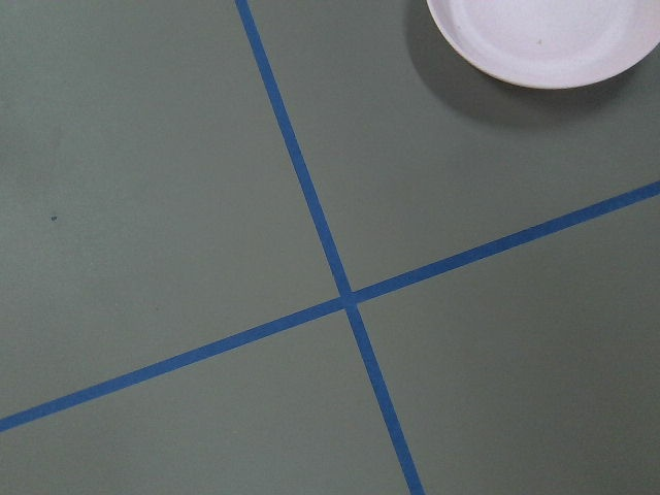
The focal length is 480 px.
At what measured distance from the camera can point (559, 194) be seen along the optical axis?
1.232ft

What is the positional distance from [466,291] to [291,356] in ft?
0.481

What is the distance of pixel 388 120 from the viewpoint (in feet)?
1.297

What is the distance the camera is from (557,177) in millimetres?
377

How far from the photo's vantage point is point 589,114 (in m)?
0.381

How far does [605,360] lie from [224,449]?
299 millimetres

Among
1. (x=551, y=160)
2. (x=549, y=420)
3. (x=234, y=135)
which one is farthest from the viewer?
(x=234, y=135)

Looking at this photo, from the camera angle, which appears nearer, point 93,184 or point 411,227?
point 411,227

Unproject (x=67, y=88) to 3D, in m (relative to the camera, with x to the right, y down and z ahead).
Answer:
(-0.234, -0.144, 0.425)

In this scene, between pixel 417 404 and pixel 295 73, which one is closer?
pixel 417 404

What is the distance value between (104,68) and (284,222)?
0.216 m

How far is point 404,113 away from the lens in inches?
15.54

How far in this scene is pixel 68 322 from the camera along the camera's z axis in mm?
398

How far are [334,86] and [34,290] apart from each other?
1.006 ft

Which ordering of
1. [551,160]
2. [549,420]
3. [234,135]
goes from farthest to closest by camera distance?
1. [234,135]
2. [551,160]
3. [549,420]

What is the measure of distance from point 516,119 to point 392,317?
0.617 feet

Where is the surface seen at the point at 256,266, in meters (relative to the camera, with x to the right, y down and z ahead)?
(-0.060, 0.014, 0.390)

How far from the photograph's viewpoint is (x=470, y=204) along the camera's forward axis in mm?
381

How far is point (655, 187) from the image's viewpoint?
37.0cm

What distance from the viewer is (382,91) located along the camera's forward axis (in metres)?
0.399

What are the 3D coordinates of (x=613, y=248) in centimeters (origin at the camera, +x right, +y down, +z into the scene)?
(21.7, -0.1, 36.7)

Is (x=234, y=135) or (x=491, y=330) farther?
(x=234, y=135)

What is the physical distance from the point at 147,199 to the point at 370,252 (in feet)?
0.634
